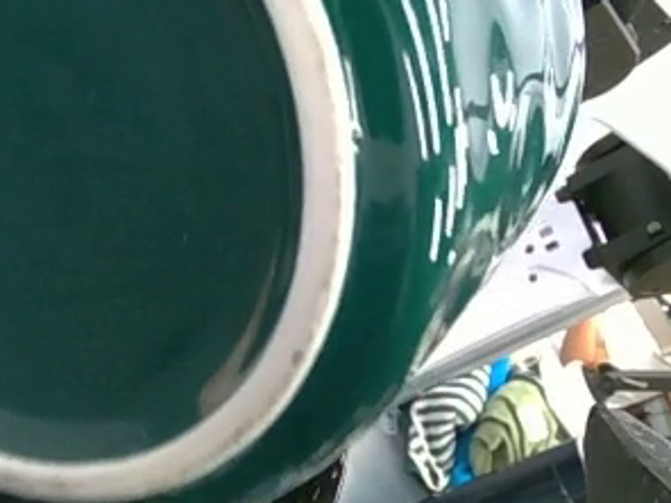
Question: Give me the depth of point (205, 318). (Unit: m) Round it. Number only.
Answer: 0.08

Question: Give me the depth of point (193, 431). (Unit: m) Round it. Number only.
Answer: 0.08

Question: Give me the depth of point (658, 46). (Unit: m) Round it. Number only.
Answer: 0.33

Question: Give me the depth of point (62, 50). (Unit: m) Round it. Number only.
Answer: 0.08

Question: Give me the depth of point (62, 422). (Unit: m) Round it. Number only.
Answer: 0.08

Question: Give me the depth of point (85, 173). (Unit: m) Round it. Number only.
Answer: 0.08

